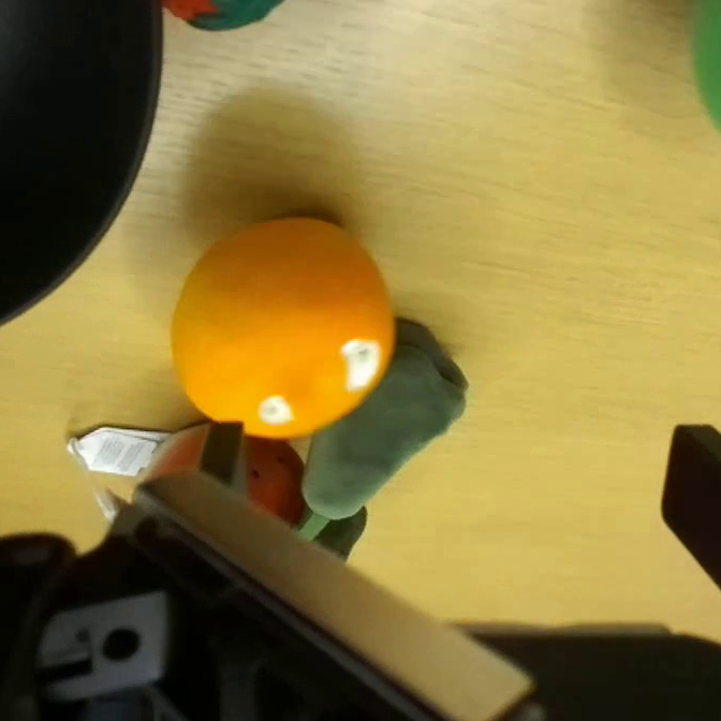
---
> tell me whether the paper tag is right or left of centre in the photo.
Left.
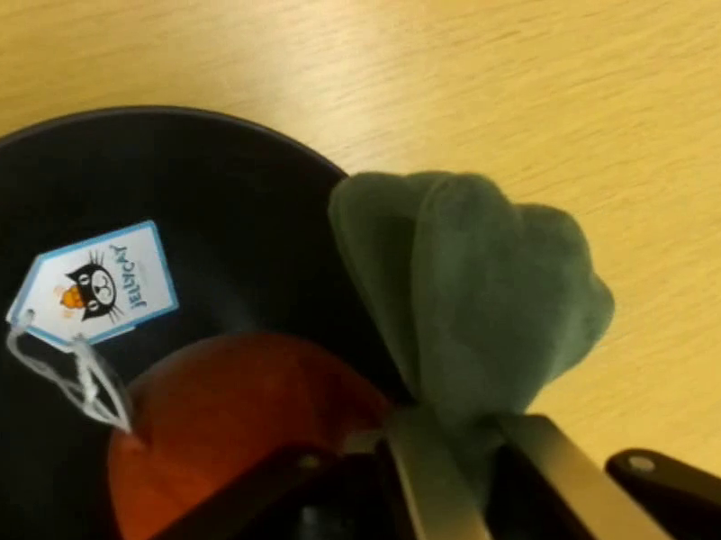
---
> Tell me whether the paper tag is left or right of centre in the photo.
Left.
